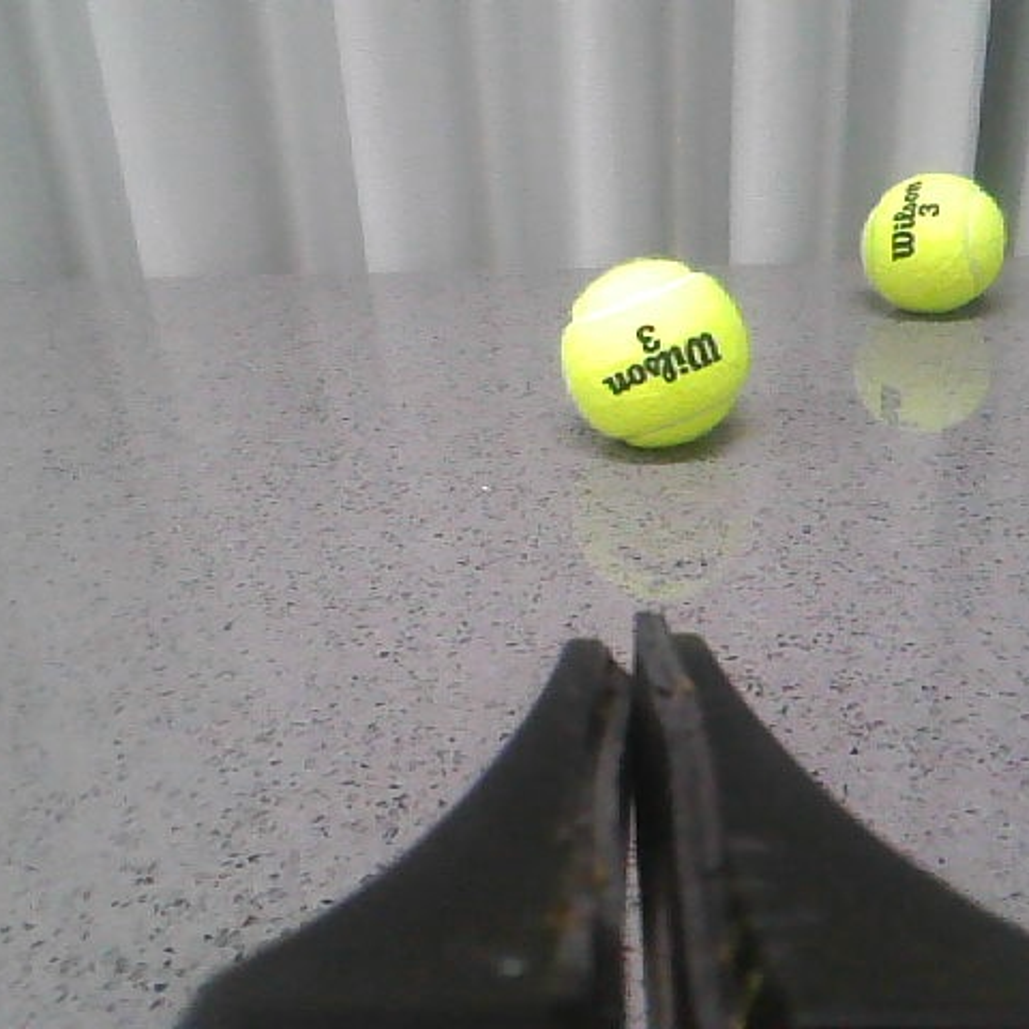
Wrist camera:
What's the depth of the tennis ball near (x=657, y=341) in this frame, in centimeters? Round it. 35cm
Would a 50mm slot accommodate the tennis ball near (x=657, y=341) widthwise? no
